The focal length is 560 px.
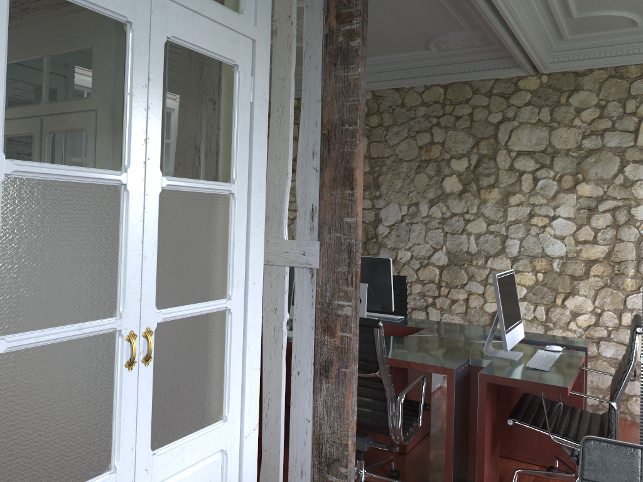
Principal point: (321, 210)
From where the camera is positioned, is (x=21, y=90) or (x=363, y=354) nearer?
(x=21, y=90)

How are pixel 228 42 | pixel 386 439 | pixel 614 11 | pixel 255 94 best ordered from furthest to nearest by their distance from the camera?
pixel 614 11, pixel 386 439, pixel 255 94, pixel 228 42

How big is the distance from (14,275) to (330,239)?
1.30 meters

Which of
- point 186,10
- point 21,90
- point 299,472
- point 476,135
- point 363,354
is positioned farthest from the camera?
point 476,135

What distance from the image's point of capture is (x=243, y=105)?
212cm

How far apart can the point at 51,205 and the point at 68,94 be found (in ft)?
0.99

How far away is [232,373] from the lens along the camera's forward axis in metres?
2.09

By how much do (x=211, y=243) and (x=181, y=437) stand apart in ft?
2.19

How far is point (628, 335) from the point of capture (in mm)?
4333

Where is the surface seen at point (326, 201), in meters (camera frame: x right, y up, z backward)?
(0.02, 0.04, -2.42)

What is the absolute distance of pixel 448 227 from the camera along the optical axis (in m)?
5.08

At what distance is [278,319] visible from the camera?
8.31 feet

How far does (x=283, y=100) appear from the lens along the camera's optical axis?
8.38ft

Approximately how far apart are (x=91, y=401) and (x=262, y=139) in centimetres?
112

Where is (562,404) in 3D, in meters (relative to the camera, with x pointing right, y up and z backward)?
(1.41, -1.13, -3.24)

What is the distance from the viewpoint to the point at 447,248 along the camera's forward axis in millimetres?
5082

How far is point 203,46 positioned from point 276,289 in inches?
44.8

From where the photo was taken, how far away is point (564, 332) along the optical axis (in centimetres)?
456

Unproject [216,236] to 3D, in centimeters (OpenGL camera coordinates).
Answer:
(-38, -10, -202)

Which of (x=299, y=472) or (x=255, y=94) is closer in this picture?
(x=255, y=94)

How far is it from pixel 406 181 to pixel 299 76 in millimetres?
1613

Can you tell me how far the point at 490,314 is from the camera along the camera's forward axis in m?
4.88
